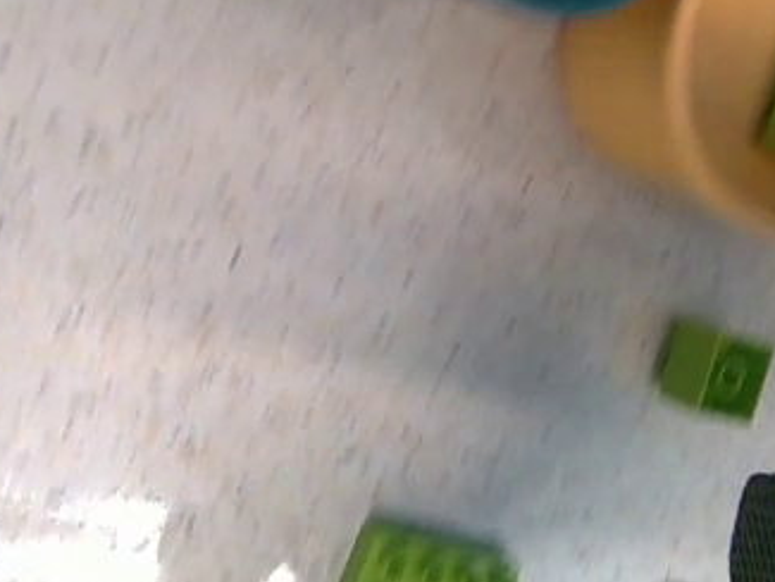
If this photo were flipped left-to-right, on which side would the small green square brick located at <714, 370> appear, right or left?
left
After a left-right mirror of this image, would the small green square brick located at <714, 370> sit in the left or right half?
left
